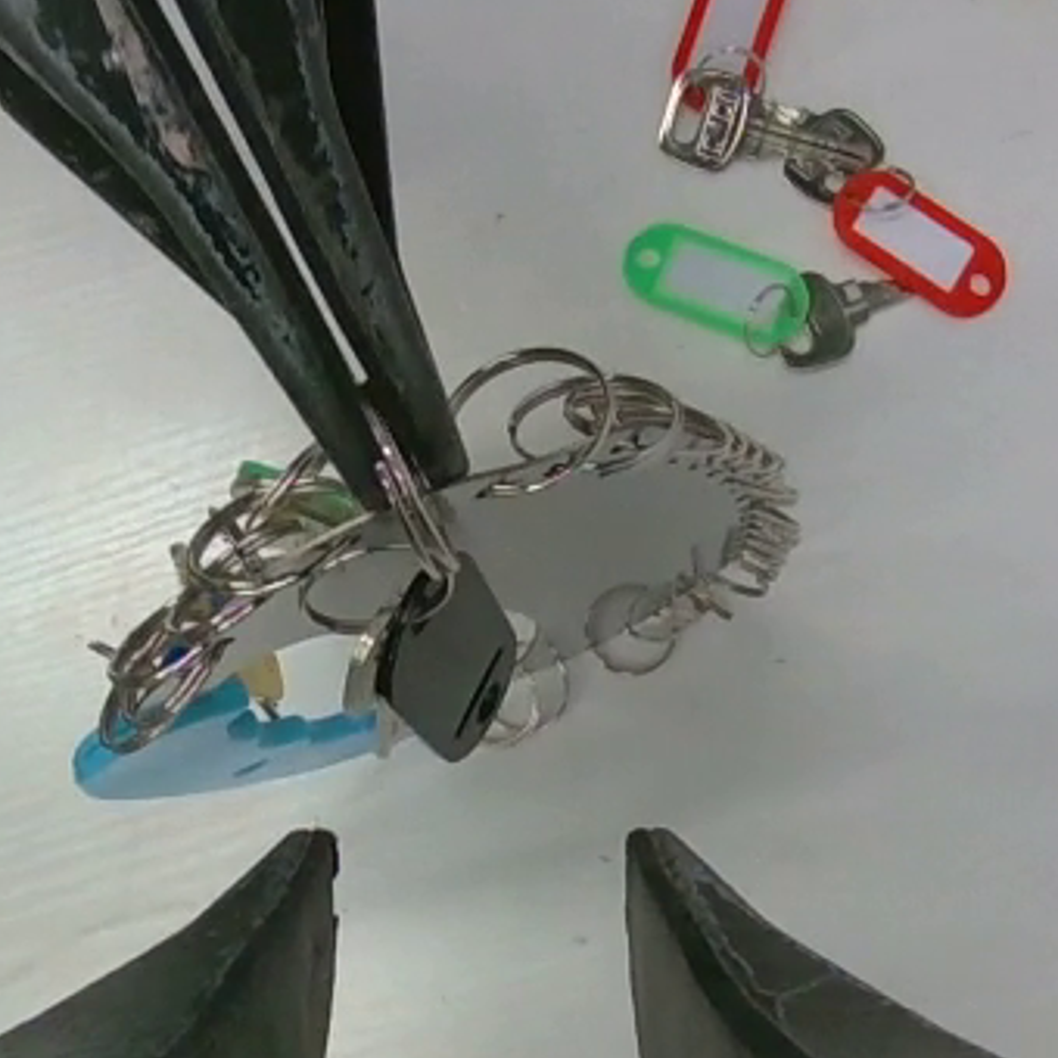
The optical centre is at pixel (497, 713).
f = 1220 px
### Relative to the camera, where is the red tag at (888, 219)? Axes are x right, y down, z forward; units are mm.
(99, -126, 307)

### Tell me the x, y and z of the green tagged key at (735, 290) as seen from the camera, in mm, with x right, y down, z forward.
(61, -107, 308)

